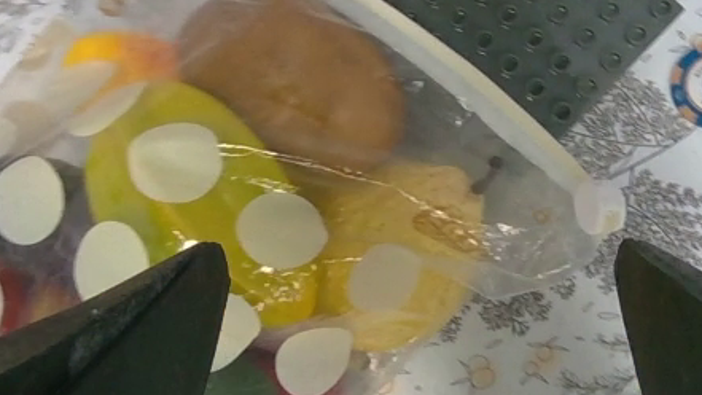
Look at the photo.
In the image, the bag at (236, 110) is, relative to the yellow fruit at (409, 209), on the left.
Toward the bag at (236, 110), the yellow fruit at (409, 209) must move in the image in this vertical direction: up.
